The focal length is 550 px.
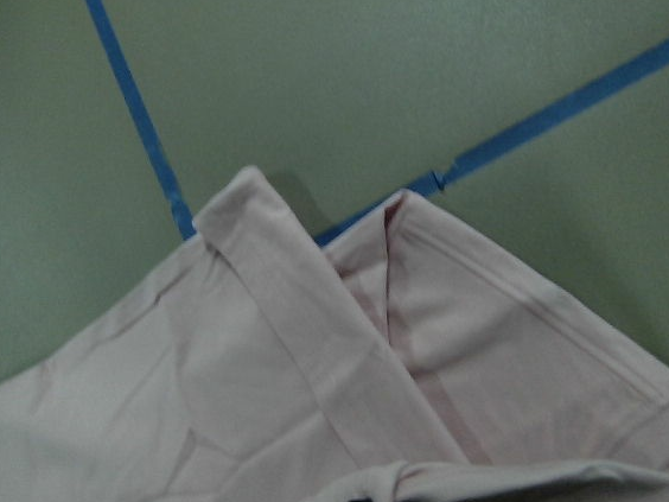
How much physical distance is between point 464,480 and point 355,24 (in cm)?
21.4

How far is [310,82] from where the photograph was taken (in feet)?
0.91

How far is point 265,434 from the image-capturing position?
0.876 ft

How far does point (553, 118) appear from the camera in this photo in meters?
0.24

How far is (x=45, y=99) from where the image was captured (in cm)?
33.5

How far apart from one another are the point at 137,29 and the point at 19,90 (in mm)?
90

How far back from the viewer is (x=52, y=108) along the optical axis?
33.2 cm

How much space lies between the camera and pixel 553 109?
0.795ft

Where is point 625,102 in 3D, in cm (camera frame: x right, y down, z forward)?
(12.5, -6.4, 23.4)

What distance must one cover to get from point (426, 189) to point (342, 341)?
0.267ft

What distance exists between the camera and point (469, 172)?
25.0cm

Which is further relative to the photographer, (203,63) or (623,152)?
(203,63)

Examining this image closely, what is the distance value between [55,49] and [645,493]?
380 mm

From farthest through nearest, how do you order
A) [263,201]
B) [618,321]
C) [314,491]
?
[263,201]
[314,491]
[618,321]

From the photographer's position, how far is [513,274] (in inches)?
9.43

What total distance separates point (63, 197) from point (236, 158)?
114 mm

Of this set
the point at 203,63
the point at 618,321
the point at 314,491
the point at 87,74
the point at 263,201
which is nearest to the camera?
the point at 618,321

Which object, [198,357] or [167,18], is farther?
[167,18]

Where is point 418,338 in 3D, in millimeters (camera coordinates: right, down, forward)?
(38, 40, 248)

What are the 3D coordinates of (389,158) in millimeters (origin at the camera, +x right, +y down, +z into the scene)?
(26, -44, 262)

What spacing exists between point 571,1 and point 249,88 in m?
0.16

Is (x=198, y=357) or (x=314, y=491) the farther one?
(x=198, y=357)

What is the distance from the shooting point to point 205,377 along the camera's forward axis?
0.28 m
